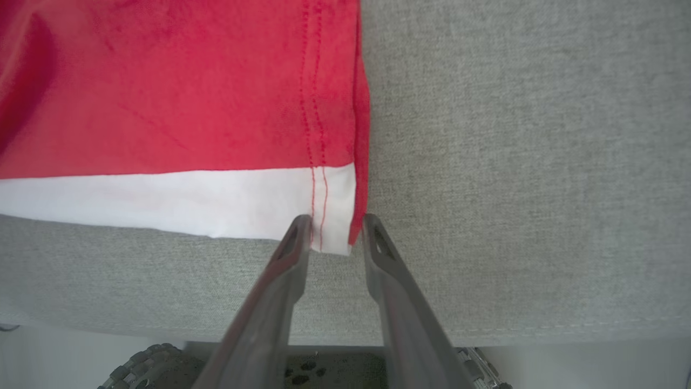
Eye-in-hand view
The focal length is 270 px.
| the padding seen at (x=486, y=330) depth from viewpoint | 4.4 in |
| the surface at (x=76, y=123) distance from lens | 4.6 in |
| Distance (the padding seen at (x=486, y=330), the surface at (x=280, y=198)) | 4.1 in |
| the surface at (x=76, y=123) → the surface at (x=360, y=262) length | 5.7 in |
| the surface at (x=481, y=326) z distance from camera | 4.4 in |
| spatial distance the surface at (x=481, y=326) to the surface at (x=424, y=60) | 4.3 in |
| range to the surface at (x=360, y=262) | 4.4 in |
